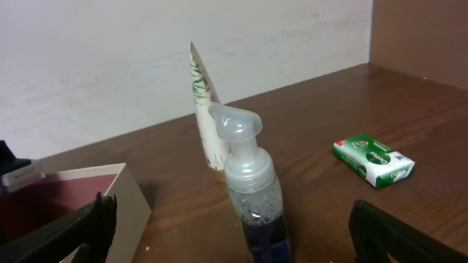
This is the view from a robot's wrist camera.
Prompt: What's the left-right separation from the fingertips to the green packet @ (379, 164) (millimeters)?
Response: Right 186 millimeters.

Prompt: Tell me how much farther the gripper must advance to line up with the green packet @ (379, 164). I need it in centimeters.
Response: Roughly 18.4 centimeters.

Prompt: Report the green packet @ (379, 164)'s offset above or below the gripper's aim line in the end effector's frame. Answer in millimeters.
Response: Down 92 millimeters.

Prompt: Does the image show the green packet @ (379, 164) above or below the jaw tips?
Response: Above.

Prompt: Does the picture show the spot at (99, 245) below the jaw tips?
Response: Yes.

